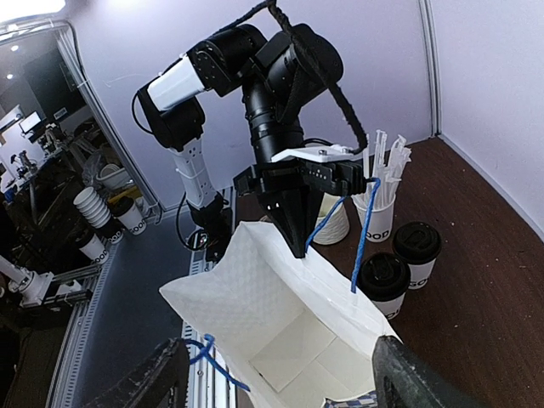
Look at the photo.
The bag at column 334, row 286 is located 201 mm from the end effector's fingertips.
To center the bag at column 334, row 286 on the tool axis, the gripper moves 57 mm to the right and 106 mm down.
